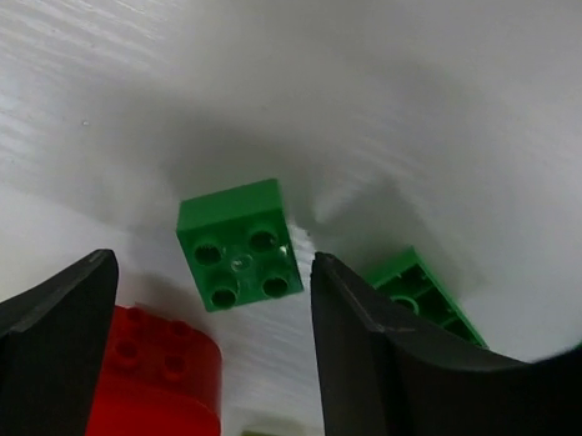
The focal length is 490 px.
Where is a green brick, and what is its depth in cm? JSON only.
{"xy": [234, 239], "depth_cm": 14.1}
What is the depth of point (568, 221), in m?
0.160
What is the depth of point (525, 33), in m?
0.132
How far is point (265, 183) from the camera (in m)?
0.152
